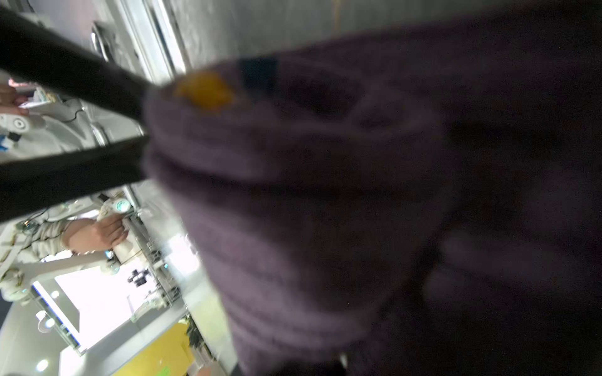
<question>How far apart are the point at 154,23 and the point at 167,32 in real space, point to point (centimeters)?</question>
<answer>1.2 cm</answer>
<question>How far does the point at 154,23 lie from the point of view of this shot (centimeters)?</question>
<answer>9.6 cm</answer>
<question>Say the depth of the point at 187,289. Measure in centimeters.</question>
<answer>34.8 cm</answer>
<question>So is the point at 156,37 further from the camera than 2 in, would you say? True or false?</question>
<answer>True</answer>
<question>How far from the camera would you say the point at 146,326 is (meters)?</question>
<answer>1.727 m</answer>
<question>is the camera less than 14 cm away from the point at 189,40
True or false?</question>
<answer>True</answer>
